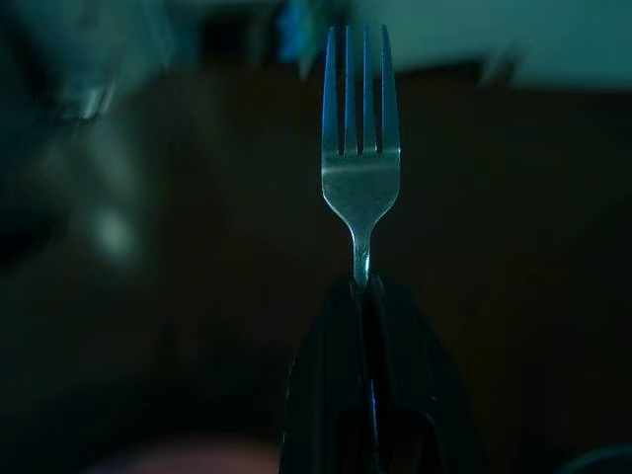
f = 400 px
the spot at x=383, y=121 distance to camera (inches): 5
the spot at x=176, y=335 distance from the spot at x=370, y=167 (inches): 8
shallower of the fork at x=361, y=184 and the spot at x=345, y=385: spot at x=345, y=385
